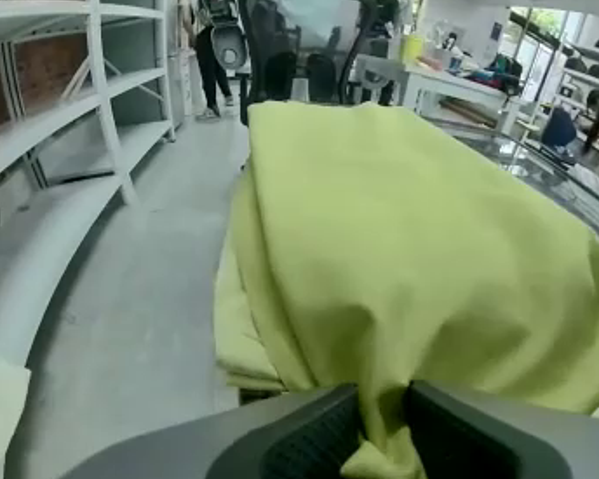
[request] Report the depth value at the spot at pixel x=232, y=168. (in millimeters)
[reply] Maybe 1823 mm.
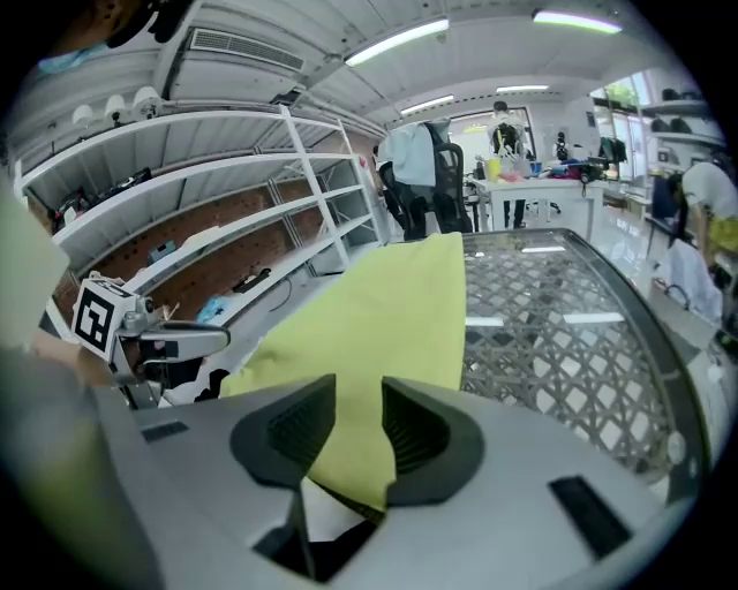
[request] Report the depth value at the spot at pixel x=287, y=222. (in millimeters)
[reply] Maybe 1864 mm.
